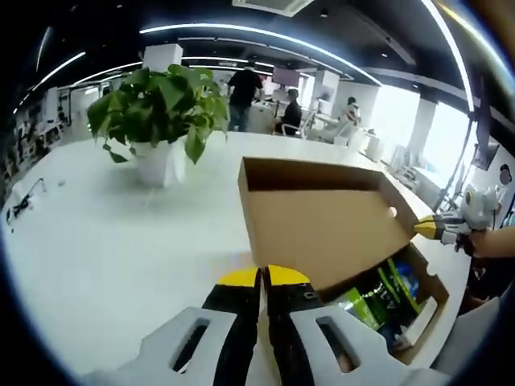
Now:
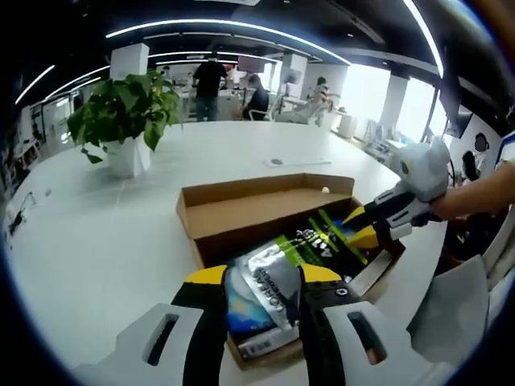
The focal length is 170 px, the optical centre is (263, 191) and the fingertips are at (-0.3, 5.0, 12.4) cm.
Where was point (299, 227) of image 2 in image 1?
[371, 280]
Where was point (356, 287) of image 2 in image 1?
[409, 336]
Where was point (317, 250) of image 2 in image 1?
[384, 302]
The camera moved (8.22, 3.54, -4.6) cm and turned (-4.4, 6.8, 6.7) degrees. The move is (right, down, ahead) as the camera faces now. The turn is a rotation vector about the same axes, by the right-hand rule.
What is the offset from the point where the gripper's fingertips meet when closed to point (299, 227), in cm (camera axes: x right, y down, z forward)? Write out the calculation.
In image 1: (371, 280)
Lens distortion: too large to triangulate
Depth ≈ 25.2 cm
Right of the camera ≈ 5.5 cm
Down from the camera ≈ 5.4 cm
From the fingertips = (right, down, depth) − fingertips = (5.5, 5.4, 25.2) − (-0.3, 5.0, 12.4) = (5.8, 0.4, 12.8) cm
Between the fingers? no
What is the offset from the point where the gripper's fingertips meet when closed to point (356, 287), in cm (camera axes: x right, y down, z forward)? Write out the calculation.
In image 1: (409, 336)
Lens distortion: too large to triangulate
Depth ≈ 17.2 cm
Right of the camera ≈ 12.2 cm
Down from the camera ≈ 12.6 cm
From the fingertips = (right, down, depth) − fingertips = (12.2, 12.6, 17.2) − (-0.3, 5.0, 12.4) = (12.5, 7.6, 4.8) cm
Between the fingers? no
